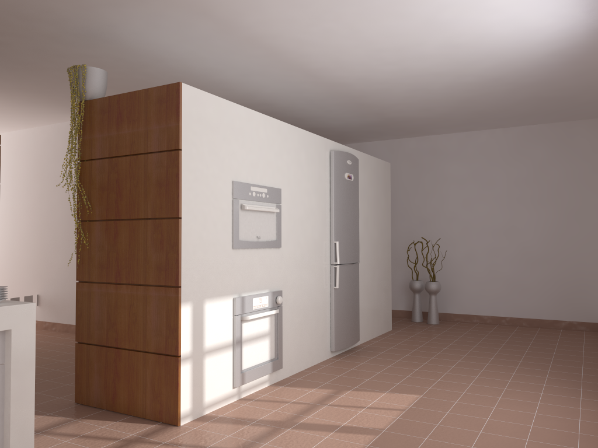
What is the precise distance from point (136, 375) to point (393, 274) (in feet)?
15.5

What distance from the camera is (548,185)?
6.33m

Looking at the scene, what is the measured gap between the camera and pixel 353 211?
16.6 ft

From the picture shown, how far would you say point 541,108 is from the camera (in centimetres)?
564

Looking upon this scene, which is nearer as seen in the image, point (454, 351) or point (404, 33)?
point (404, 33)

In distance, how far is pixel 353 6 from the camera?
316 centimetres

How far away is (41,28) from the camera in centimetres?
348

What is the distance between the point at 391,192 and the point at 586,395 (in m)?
4.15

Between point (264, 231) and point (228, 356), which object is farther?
point (264, 231)

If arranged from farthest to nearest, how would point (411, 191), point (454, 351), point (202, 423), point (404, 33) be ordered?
point (411, 191) → point (454, 351) → point (404, 33) → point (202, 423)

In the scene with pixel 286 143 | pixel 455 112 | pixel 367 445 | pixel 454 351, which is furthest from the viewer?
pixel 455 112

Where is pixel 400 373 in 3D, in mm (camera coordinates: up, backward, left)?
(-1199, -4161, -814)

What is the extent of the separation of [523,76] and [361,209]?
1.95 metres

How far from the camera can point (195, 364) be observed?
3.10m

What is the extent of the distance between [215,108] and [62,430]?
2.10m

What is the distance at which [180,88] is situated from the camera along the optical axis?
3.03 meters

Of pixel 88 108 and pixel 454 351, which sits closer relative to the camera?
pixel 88 108

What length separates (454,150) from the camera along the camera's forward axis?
6.89 m

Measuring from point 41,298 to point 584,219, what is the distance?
6.60 meters

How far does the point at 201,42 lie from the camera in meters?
3.74

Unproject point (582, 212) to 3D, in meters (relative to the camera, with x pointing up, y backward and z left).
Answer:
(0.14, -6.15, -3.36)

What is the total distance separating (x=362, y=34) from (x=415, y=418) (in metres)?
2.54

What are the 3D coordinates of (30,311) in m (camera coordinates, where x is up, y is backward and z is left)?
(-0.38, -2.23, 1.16)
